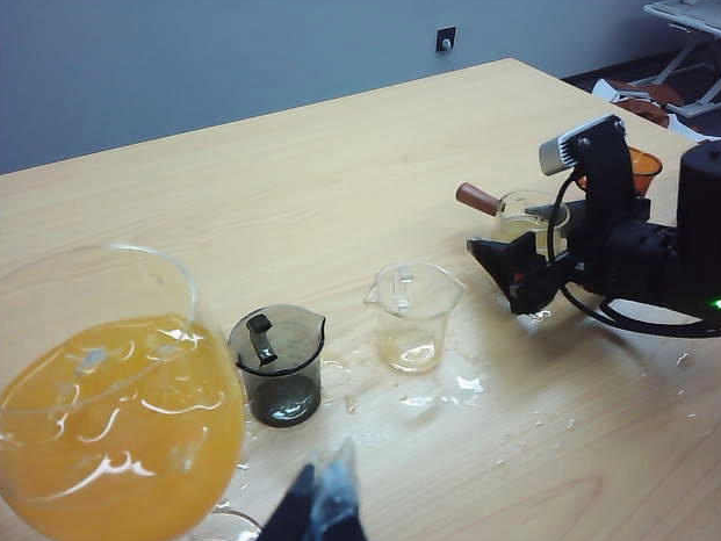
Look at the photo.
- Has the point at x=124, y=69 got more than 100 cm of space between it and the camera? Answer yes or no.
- Yes
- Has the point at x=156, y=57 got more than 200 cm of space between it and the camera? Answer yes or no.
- No
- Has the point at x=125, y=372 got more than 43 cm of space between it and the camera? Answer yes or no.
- No
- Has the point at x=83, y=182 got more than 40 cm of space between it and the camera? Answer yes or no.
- Yes
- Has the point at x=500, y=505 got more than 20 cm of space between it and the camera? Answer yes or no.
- Yes
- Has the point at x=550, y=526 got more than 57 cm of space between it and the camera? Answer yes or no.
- No
